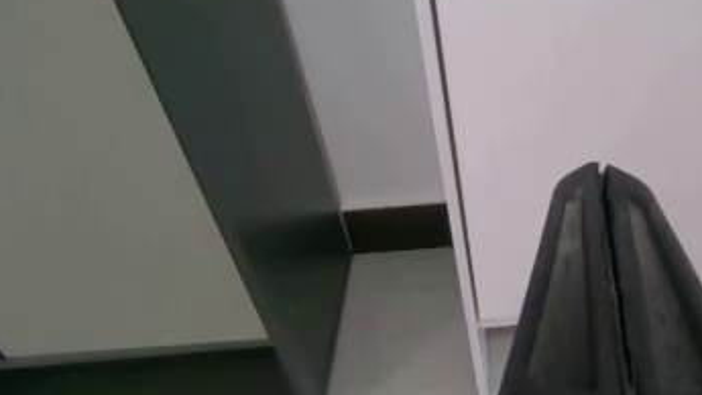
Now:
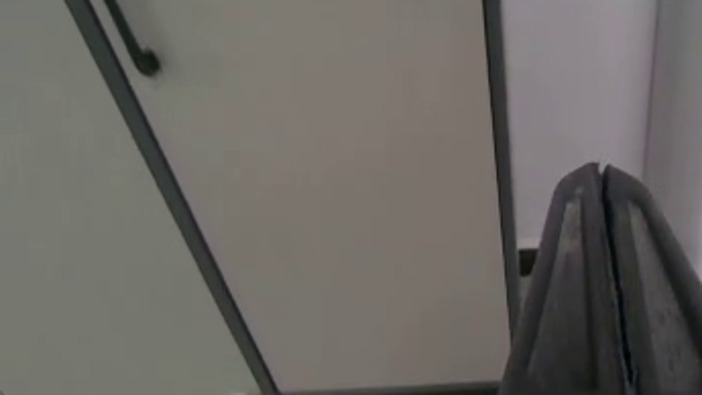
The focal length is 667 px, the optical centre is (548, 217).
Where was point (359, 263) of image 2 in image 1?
[36, 205]
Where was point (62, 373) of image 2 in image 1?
out of view
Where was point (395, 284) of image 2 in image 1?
[89, 229]
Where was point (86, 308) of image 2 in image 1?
out of view
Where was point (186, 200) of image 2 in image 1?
out of view
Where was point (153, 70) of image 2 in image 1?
out of view
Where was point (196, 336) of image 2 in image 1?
out of view
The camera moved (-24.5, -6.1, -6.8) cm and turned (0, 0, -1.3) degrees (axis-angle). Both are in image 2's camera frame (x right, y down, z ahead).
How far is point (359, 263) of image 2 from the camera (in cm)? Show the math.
In image 1: (36, 205)
Lens distortion: small
Without the rotation = (36, 205) rotated by (0, 0, 1.3) degrees = (36, 193)
Disparity in x = 36 - 359 = -323 px
Pixels from centre = 36 - 548 = -512 px
Depth = (focal length × move right - pixels from centre × move ahead) / disparity = (667 × (-24.5) - (-512) × (-6.8)) / (-323) = (-16341.5 - 3481.6) / (-323) = -19823.1 / (-323) = 61.4 cm
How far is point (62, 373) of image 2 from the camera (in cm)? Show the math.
In image 1: out of view, so can't triangulate
Depth ≈ 66.5 cm
